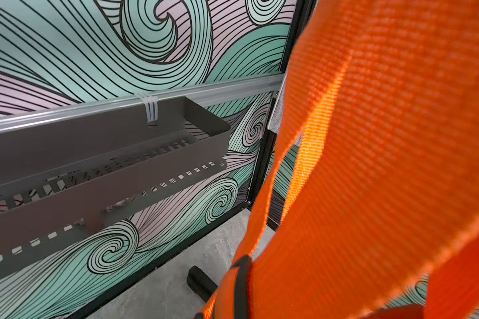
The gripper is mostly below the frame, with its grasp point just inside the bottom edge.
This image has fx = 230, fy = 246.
- How much lateral travel brings the tool tip in line with the orange strap at [415, 92]? (Unit: mm) Tell me briefly.
- 43 mm to the right.
